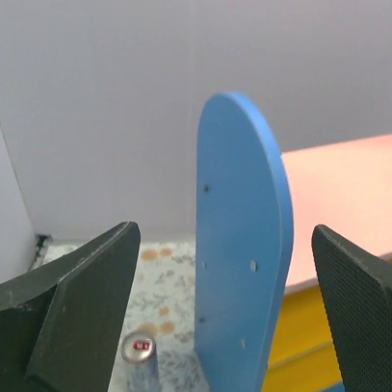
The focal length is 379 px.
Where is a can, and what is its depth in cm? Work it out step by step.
Pixel: (142, 364)
Endpoints: (124, 369), (157, 364)
Apparent size = √((157 − 124)² + (369 − 364)²) = 33 px
Real size ≈ 5.1 cm
Distance from the camera = focal length × real size ÷ apparent size = 379 × 5.1 ÷ 33 = 58.6 cm
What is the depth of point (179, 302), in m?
0.792
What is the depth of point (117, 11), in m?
0.653
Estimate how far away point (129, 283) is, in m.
0.132
